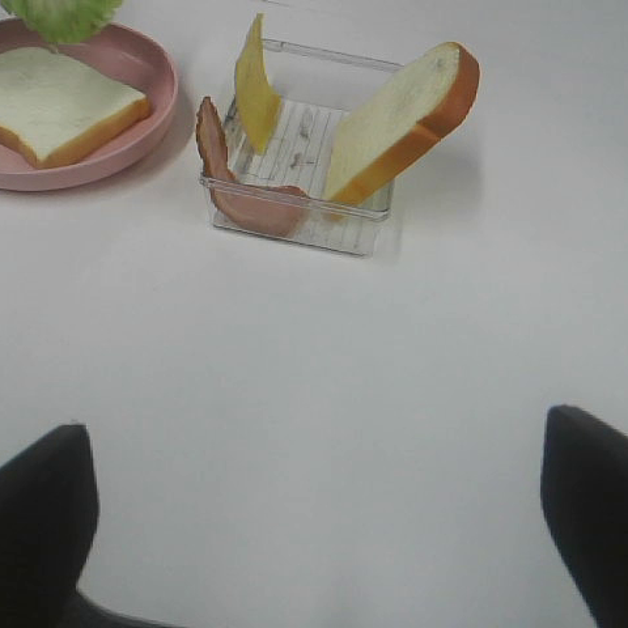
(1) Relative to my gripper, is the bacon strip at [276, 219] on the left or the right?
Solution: left
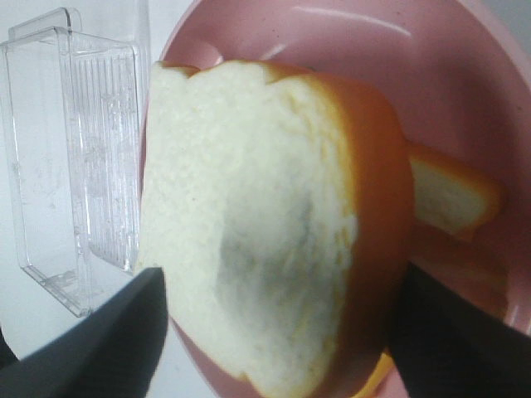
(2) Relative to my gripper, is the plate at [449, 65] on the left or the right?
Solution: right
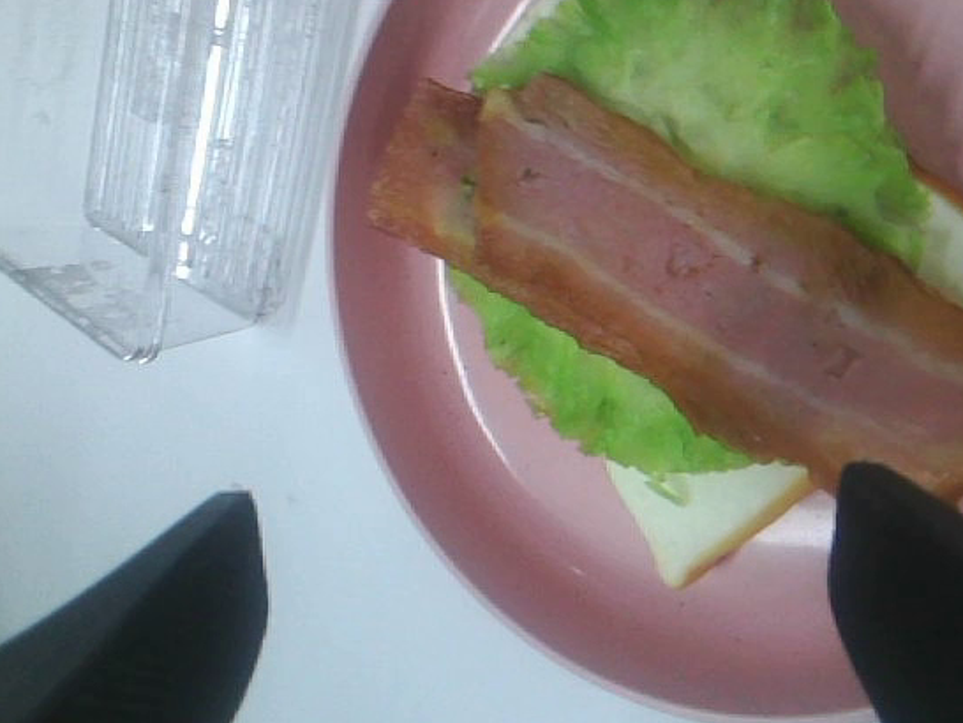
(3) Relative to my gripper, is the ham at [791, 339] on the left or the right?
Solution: right
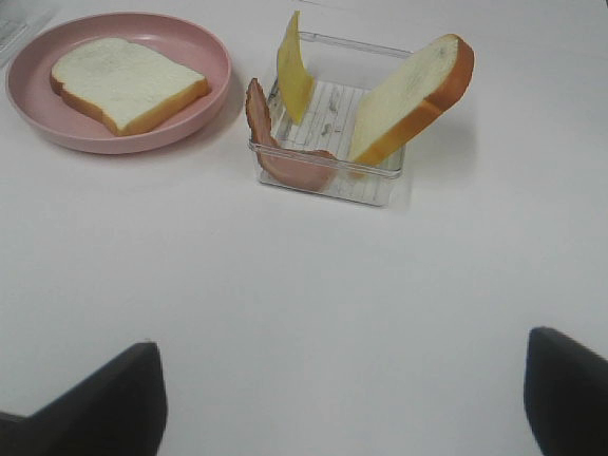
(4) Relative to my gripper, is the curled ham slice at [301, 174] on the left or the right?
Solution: left
